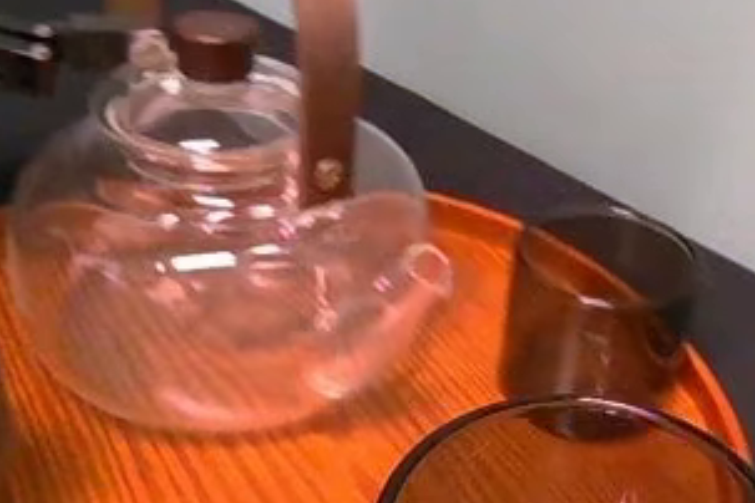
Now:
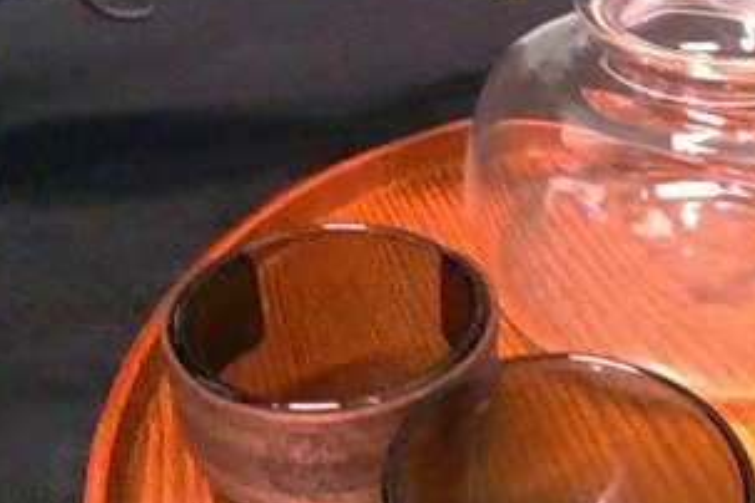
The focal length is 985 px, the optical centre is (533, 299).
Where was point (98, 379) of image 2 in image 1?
out of view
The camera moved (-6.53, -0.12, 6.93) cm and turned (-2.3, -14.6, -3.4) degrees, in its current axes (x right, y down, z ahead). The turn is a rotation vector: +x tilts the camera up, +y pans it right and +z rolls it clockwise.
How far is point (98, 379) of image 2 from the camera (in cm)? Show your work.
Same point in image 1: out of view, so can't triangulate
Estimated depth ≈ 28.7 cm
